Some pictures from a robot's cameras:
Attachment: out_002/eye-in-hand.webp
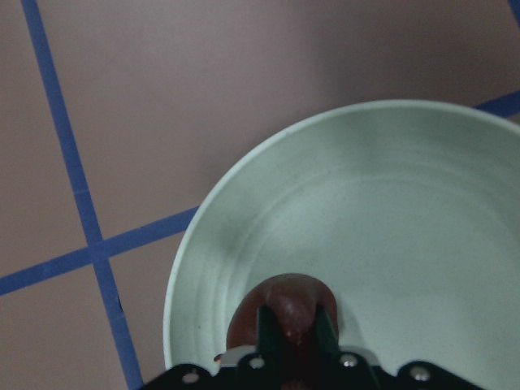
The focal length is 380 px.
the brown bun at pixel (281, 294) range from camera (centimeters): 15.3
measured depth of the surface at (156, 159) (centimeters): 22.3
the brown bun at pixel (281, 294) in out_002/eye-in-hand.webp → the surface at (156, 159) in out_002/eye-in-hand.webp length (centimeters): 11.7
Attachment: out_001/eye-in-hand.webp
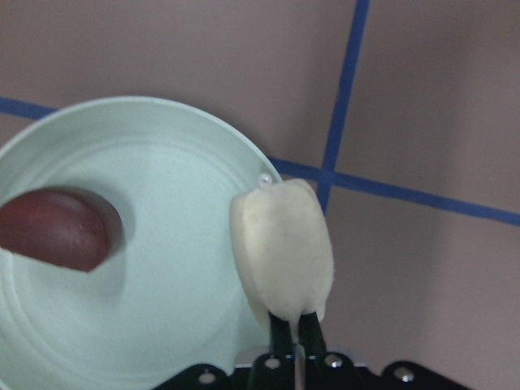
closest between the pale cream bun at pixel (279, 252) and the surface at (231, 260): pale cream bun at pixel (279, 252)
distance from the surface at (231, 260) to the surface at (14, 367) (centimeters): 14.3
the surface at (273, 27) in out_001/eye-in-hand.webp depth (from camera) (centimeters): 26.2
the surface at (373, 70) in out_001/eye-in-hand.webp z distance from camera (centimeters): 27.6
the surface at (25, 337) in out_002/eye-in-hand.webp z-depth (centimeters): 23.0
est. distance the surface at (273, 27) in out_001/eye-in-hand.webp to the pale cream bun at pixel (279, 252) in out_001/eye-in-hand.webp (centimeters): 17.6
